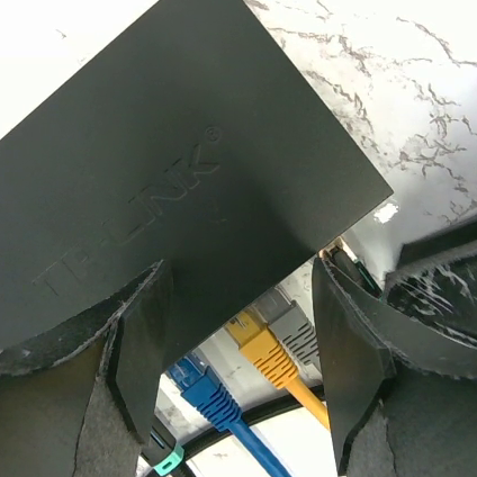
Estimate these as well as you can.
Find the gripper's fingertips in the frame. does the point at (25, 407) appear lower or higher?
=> lower
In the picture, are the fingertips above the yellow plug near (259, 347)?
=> yes
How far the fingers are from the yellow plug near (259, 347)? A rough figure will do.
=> 3 cm
